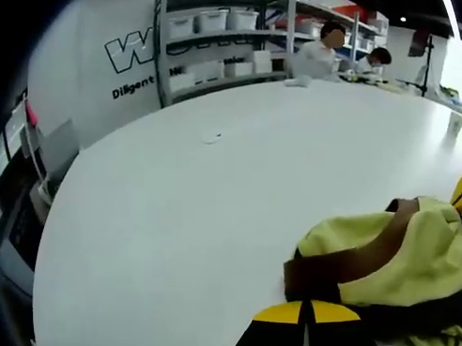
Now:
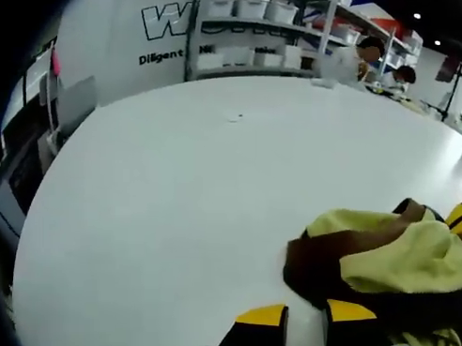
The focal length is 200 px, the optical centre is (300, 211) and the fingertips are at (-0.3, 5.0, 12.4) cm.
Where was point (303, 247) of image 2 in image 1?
[298, 268]
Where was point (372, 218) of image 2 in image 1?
[366, 223]
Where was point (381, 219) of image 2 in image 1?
[375, 223]
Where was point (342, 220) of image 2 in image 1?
[336, 231]
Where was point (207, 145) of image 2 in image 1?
[190, 174]
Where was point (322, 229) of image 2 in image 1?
[316, 248]
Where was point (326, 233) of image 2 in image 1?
[321, 255]
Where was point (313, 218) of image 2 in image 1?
[305, 231]
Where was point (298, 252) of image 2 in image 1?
[294, 276]
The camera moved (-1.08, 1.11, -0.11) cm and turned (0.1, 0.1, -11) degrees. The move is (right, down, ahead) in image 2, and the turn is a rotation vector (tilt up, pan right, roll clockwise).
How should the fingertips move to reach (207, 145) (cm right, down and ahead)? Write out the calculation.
Same point in image 1: (190, 174)
Lens distortion: too large to triangulate
Estimated depth ≈ 25.3 cm
Right of the camera ≈ -13.4 cm
Down from the camera ≈ -9.4 cm
Offset = (right, down, depth) − fingertips = (-13.4, -9.4, 25.3) − (-0.3, 5.0, 12.4) = (-13.1, -14.4, 12.9) cm
Between the fingers? no
